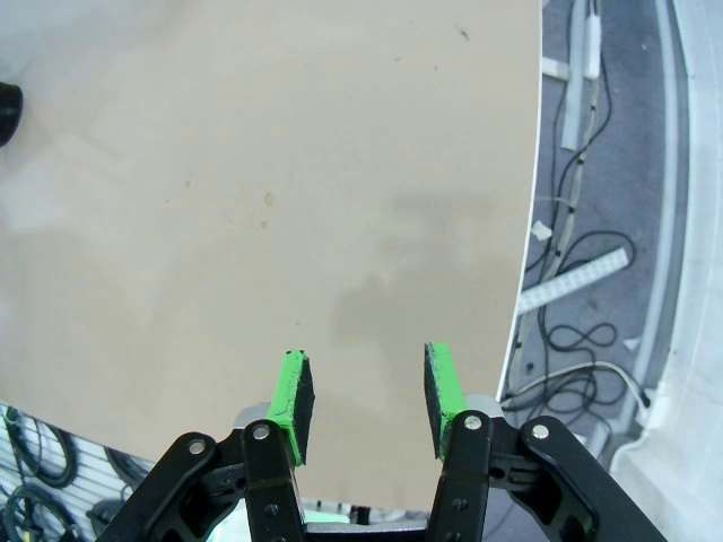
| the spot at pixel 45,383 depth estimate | 14.7 inches |
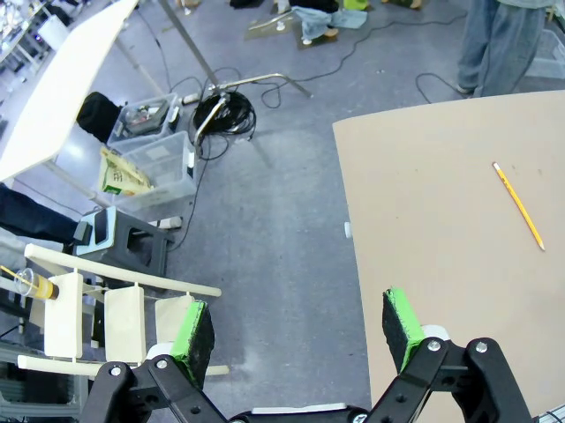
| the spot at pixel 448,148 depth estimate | 20.3 inches |
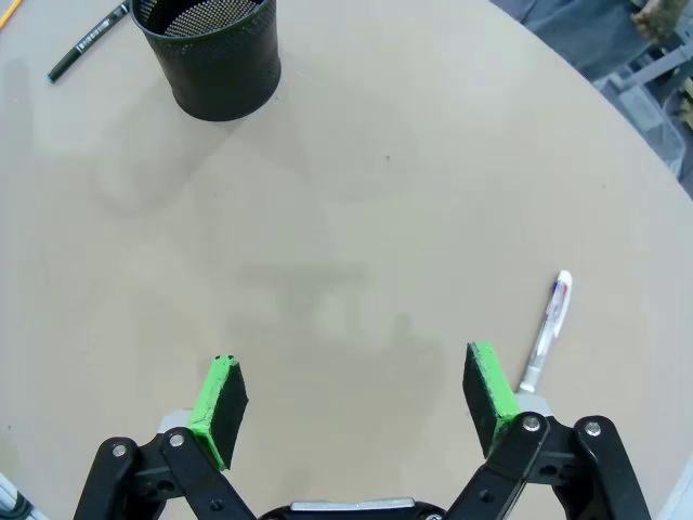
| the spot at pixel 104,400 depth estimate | 8.8 inches |
